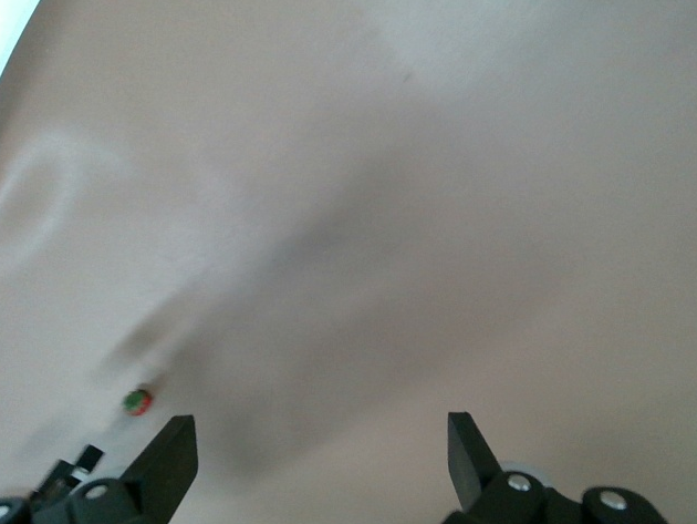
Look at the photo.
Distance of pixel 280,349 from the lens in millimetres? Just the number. 522
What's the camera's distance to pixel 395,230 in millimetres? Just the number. 445
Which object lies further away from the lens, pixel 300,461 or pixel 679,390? pixel 300,461
